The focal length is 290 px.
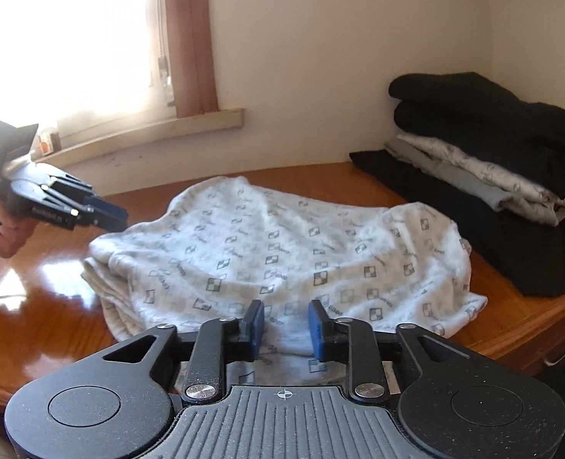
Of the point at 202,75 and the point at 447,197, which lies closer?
the point at 447,197

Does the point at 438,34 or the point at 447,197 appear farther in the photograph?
the point at 438,34

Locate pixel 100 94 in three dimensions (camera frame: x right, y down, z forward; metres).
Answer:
(-0.360, -0.272, 0.439)

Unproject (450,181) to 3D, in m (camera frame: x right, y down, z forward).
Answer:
(0.217, -0.065, 0.323)

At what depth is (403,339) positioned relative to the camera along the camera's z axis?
77mm

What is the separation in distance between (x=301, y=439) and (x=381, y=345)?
0.047 m

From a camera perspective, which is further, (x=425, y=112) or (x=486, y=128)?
(x=425, y=112)

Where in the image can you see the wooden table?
[31, 309]

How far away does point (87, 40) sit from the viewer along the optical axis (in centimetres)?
38.5

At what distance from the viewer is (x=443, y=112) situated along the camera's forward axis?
33.9 centimetres

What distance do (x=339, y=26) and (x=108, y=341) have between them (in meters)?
0.517

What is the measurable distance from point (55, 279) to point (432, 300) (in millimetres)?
364

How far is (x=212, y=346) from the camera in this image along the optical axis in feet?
0.249

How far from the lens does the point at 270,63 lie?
0.404 meters

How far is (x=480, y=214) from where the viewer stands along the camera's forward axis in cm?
25.9

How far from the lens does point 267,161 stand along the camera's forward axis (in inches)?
19.01

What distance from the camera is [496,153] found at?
26.0 centimetres

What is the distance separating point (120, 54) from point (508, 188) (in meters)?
0.646
